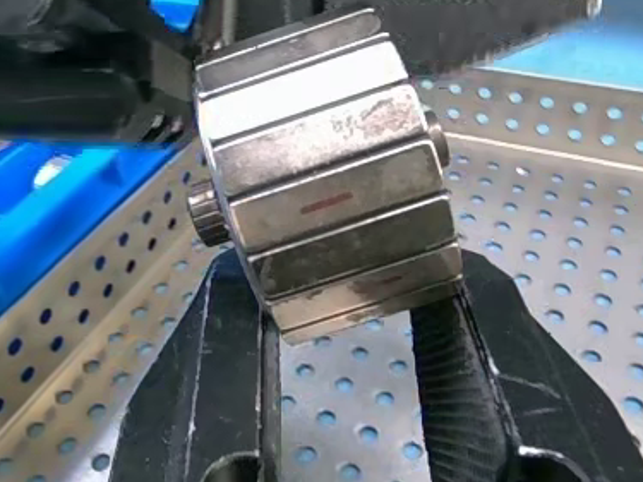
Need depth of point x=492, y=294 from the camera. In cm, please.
~8.0 centimeters

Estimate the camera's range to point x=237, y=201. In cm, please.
~7.1 centimeters

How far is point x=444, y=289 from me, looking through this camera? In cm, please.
~7.9 centimeters

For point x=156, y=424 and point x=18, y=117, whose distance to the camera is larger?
Point x=18, y=117

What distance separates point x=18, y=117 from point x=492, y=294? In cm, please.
~6.5 centimeters

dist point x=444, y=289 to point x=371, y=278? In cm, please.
~0.9 centimeters

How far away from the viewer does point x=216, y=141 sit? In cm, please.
~7.2 centimeters

